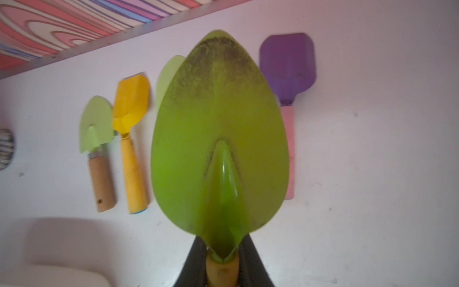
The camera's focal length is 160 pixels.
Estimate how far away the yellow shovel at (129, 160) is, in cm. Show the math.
Actual span ~ 19.7 cm
Opposite edges: (129, 212), (131, 77)
Apparent span = sqrt((131 - 129)**2 + (212 - 77)**2) = 135 px
Distance = focal length * actual span / apparent span = 160 * 19.7 / 135 = 23.3 cm
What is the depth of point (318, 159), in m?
0.200
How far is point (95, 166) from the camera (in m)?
0.253
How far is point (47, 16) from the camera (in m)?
0.279
